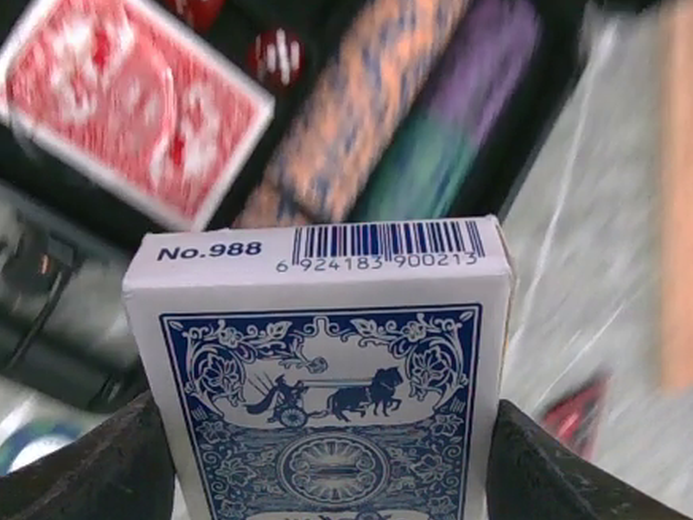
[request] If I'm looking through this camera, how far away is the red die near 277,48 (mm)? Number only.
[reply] 281
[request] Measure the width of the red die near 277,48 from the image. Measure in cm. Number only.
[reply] 2.2
